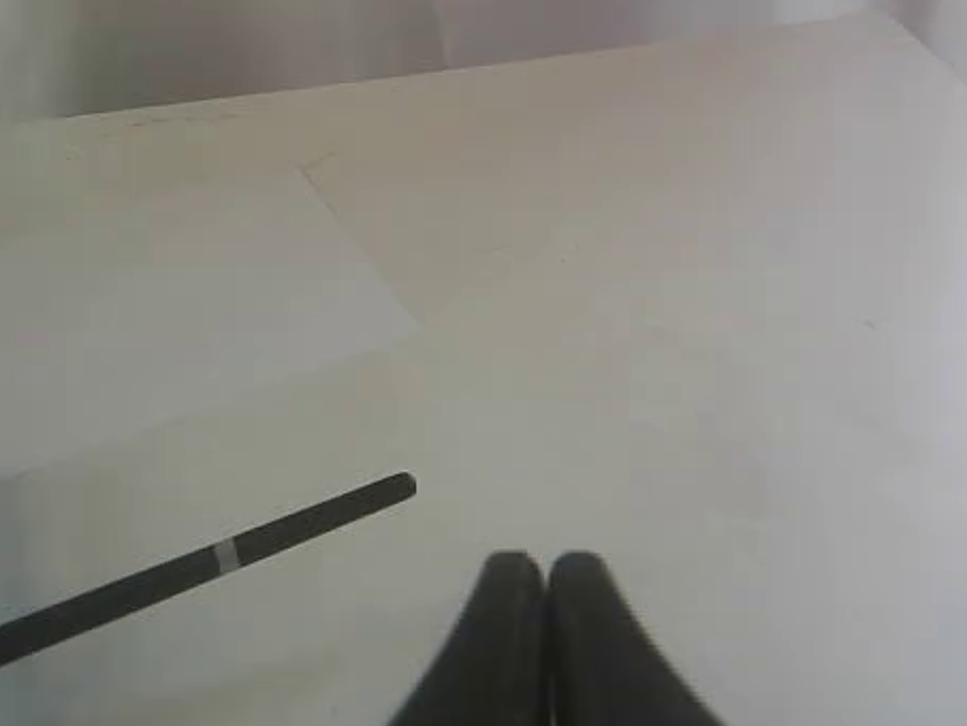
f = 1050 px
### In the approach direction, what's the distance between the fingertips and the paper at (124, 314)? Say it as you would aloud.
Thirty-seven centimetres

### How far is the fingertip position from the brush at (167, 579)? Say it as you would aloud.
Twenty-one centimetres

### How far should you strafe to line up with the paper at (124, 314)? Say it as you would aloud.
Left by eighteen centimetres

